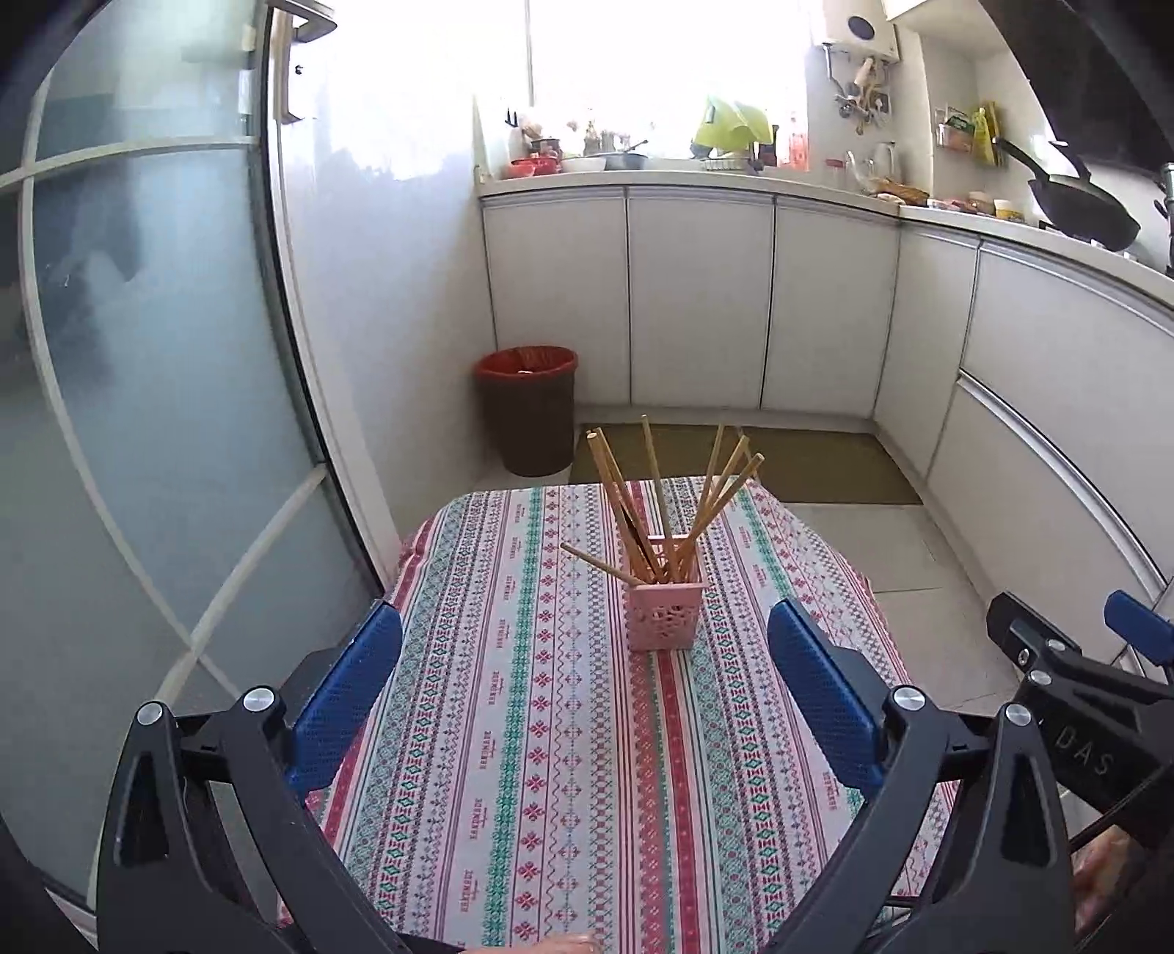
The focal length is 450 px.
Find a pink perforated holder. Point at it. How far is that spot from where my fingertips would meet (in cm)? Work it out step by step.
Where the fingertips would meet: at (586, 597), depth ≈ 13.1 cm
Pink perforated holder: at (662, 614), depth ≈ 42.3 cm
Forward = object depth − fingertip depth = 42.3 − 13.1 = 29.2 cm
Right of the fingertips ≈ 7.3 cm
Down from the fingertips ≈ 9.6 cm
Distance = √(forward² + right² + down²) = √(29.2² + 7.3² + 9.6²) = 31.6 cm
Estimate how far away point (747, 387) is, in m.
1.295
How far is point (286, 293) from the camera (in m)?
0.339
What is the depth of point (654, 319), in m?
1.212
